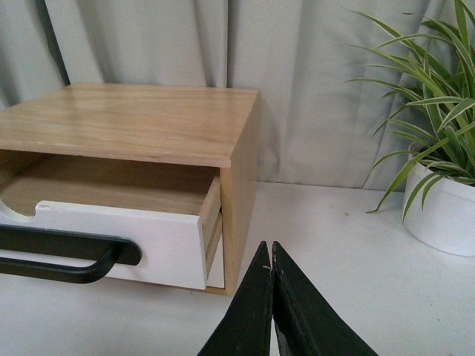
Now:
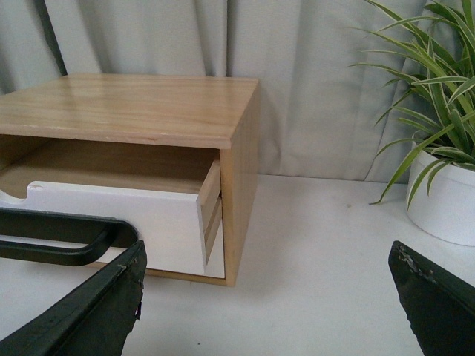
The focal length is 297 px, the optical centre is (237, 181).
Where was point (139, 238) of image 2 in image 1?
[143, 256]
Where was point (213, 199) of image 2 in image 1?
[213, 216]
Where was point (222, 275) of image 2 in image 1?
[222, 285]
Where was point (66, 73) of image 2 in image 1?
[69, 82]
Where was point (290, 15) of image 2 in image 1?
[290, 29]
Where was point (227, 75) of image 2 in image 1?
[227, 85]
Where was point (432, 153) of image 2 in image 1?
[427, 166]
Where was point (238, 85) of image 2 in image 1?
[238, 98]
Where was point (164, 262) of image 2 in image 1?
[166, 277]
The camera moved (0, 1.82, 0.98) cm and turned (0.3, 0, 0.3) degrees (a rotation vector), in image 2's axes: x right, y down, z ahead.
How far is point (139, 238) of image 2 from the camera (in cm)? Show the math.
Same point in image 1: (143, 256)
Lens distortion: small
Corrected for the turn = (143, 256) rotated by (-0.3, 0, -0.3) degrees = (143, 258)
Shift in y = 258 - 238 = 20 px
Pixels from centre = 258 - 181 = 77 px
Depth = (focal length * move down - pixels from centre * move ahead) / shift = (297 * 1.82 - 77 * 0.98) / 20 = (540.54 - 75.46) / 20 = 465.08 / 20 = 23.3 cm
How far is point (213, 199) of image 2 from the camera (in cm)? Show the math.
Same point in image 1: (213, 216)
Lens distortion: small
Corrected for the turn = (213, 216) rotated by (-0.3, 0, -0.3) degrees = (213, 218)
Shift in y = 218 - 199 = 19 px
Pixels from centre = 218 - 181 = 37 px
Depth = (focal length * move down - pixels from centre * move ahead) / shift = (297 * 1.82 - 37 * 0.98) / 19 = (540.54 - 36.26) / 19 = 504.28 / 19 = 26.5 cm
